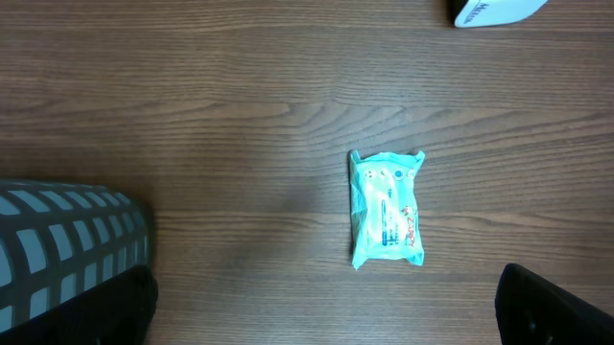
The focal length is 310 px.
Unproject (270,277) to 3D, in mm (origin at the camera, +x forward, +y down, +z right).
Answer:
(355, 119, -43)

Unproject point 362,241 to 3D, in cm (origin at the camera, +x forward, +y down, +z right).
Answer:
(33.5, 7.4, 5.8)

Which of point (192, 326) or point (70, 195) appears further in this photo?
point (192, 326)

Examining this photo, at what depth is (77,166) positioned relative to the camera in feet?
1.139

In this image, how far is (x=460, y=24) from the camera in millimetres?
344

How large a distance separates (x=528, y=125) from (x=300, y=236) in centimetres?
29.4

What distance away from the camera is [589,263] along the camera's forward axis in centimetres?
36.5

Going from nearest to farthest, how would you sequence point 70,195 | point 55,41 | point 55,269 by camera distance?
1. point 55,269
2. point 70,195
3. point 55,41

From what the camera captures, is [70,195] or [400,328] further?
[400,328]

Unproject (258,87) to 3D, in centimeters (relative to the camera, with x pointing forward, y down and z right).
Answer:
(35.1, -9.7, -5.5)

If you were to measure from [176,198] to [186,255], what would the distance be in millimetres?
65

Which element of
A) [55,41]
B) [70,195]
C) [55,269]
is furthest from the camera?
[55,41]

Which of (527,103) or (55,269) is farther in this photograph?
(527,103)

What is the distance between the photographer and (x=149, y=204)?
13.80 inches

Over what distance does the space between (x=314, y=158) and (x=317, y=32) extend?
5.64 inches

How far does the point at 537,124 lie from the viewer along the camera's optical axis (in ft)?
1.180

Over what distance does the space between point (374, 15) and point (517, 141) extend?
0.220m

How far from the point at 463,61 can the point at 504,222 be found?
193 mm

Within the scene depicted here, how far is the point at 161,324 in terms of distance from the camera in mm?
354

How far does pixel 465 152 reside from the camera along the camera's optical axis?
0.358 meters

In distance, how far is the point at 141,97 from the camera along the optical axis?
0.348m

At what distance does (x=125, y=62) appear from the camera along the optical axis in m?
0.347

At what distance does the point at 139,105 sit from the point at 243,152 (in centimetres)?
12.8
